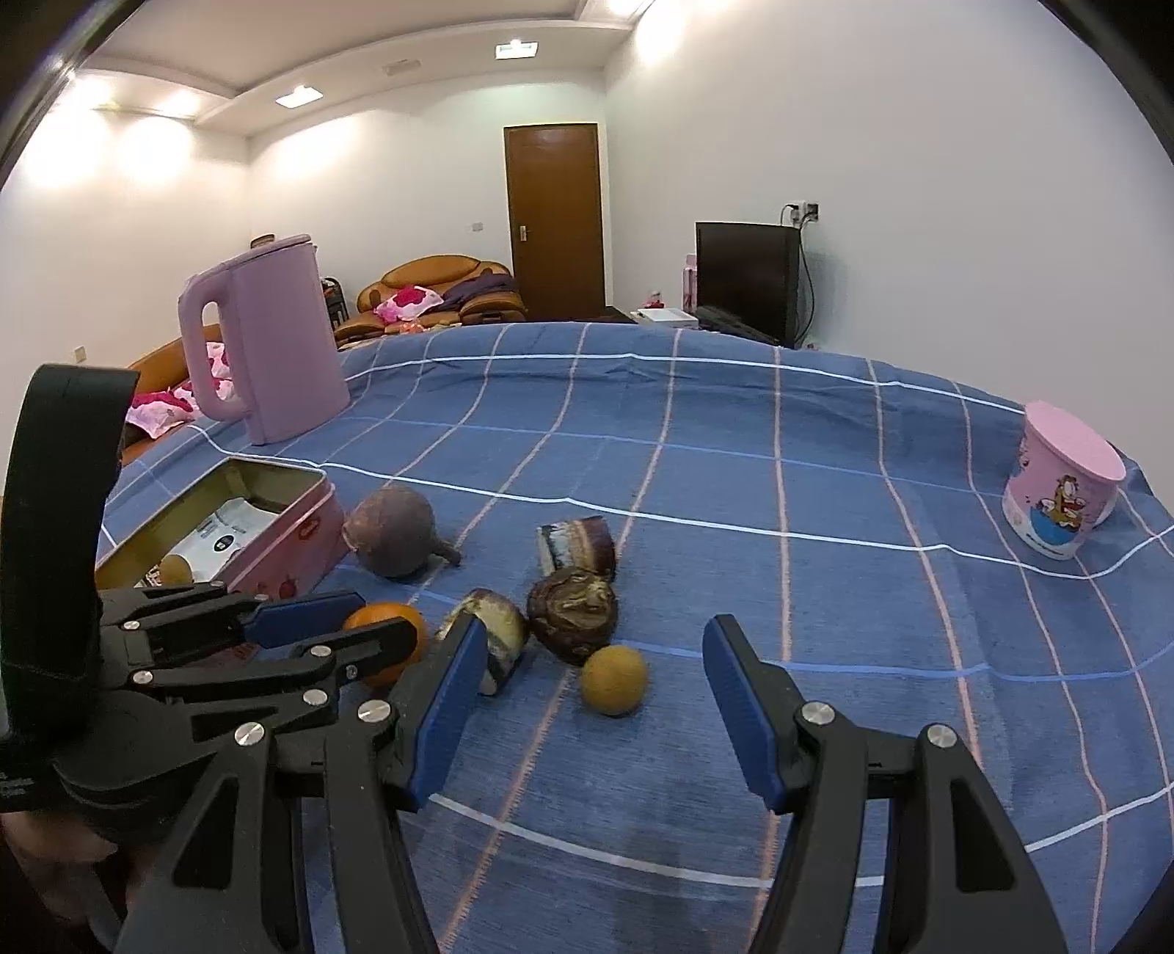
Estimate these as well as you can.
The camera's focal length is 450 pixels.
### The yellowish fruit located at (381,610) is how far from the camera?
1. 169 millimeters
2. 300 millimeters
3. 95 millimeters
1. 169 millimeters

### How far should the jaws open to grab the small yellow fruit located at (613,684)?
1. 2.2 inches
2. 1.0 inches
2. 1.0 inches

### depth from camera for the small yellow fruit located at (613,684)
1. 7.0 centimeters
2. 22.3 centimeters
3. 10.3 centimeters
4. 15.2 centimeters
4. 15.2 centimeters

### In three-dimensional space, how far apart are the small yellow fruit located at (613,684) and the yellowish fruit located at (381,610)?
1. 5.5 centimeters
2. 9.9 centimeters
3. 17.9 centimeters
2. 9.9 centimeters

